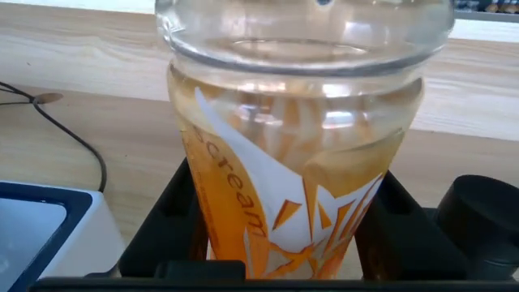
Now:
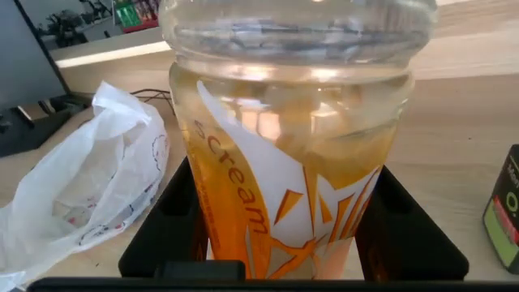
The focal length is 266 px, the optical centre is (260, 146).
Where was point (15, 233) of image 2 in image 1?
out of view
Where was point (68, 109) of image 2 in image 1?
out of view
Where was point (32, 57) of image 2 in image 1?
out of view
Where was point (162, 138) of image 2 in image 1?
out of view
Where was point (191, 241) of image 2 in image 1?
on the gripper
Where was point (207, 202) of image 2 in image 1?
on the gripper
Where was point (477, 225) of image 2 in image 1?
out of view
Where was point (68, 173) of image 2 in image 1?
out of view
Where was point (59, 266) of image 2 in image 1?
out of view
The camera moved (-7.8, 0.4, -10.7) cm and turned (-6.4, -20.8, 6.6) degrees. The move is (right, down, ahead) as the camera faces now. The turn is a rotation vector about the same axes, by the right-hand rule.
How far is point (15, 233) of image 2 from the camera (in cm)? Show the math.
Same point in image 1: out of view, so can't triangulate
Depth by eye ≈ 38.9 cm
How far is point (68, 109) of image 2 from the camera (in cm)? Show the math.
Same point in image 1: out of view, so can't triangulate
Depth by eye ≈ 82.3 cm
